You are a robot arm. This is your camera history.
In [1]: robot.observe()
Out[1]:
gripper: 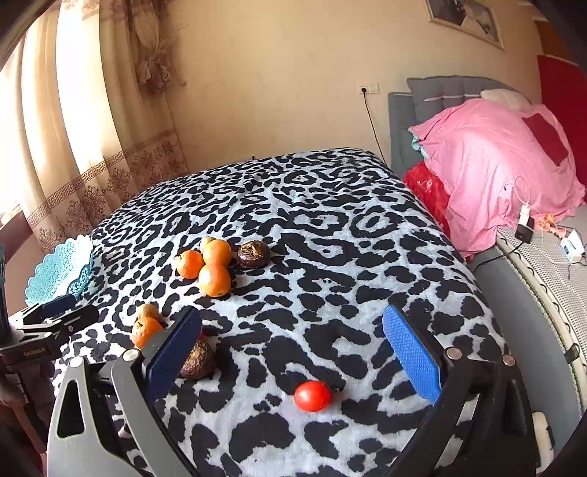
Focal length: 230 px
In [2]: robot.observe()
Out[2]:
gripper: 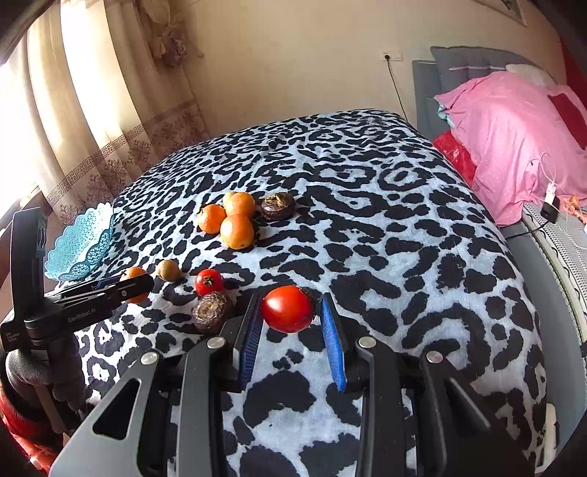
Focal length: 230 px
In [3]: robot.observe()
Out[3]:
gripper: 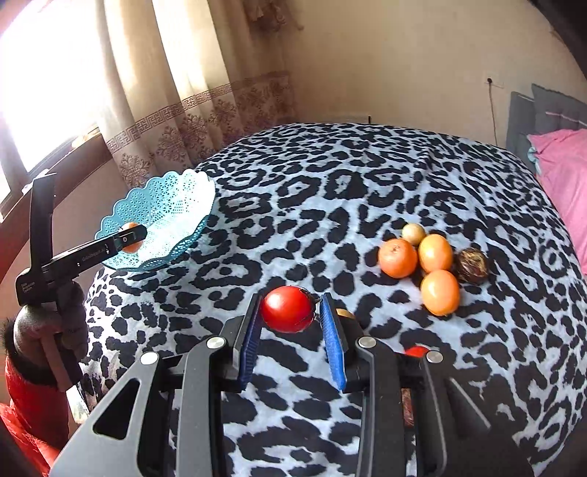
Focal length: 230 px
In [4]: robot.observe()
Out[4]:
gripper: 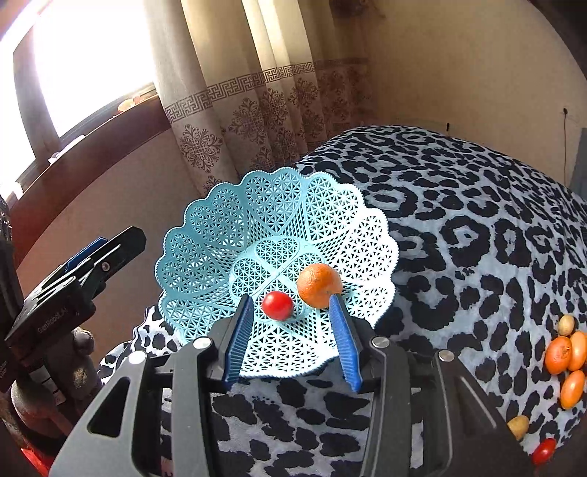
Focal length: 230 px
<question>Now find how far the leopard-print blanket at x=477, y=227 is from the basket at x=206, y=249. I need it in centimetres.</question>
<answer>It comes to 32.7 cm.</answer>
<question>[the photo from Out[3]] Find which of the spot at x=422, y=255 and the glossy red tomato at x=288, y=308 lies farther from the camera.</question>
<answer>The spot at x=422, y=255 lies farther out.</answer>
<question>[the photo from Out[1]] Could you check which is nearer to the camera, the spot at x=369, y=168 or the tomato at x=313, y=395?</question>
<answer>The tomato at x=313, y=395.</answer>
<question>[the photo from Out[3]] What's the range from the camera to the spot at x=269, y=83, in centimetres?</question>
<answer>Roughly 127.7 cm.</answer>
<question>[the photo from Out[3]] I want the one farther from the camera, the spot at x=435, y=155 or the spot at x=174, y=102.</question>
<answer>The spot at x=174, y=102, I'd say.</answer>
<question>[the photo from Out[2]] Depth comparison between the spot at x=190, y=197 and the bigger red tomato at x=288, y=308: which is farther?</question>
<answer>The spot at x=190, y=197 is further away.</answer>
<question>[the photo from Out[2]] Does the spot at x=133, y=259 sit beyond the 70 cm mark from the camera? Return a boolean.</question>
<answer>False</answer>
